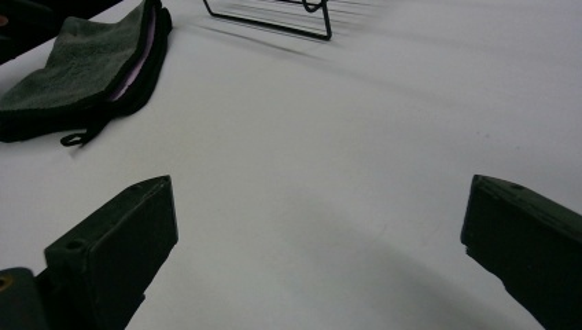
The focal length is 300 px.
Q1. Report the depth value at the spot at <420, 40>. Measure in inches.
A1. 9.3

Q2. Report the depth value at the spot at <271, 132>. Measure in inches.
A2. 8.4

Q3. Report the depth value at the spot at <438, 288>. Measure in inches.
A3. 4.9

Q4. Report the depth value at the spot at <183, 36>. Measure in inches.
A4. 14.4

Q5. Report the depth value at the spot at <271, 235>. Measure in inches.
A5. 6.3

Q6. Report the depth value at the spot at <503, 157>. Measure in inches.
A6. 6.1

